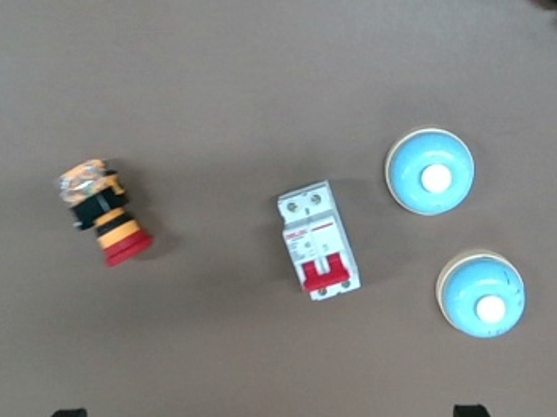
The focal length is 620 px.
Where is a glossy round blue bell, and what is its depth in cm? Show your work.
Location: (430, 166)
Edge pixels: (393, 196), (466, 147)
Apparent size = sqrt((466 - 393)^2 + (196 - 147)^2) = 88 px
Actual size ≈ 6.1 cm
Depth = focal length * actual size / apparent size = 620 * 6.1 / 88 = 43.0 cm
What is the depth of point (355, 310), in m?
0.485
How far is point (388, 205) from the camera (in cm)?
46.9
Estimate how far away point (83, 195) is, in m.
0.445
